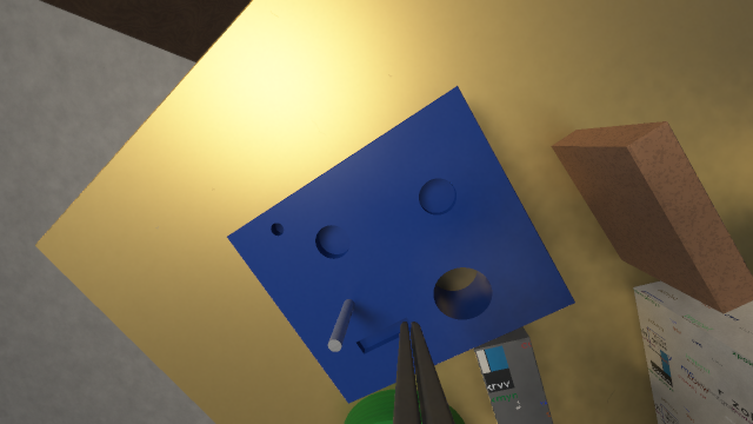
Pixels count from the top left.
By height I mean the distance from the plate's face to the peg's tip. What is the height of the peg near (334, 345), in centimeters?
3.4
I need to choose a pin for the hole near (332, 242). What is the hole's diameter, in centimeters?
1.9
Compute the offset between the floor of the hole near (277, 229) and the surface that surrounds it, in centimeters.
0.6
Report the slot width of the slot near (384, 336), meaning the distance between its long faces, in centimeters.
0.9
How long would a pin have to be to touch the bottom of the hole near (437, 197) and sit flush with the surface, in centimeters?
0.5
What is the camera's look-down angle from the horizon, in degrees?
76
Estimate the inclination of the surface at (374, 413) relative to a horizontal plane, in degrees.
90
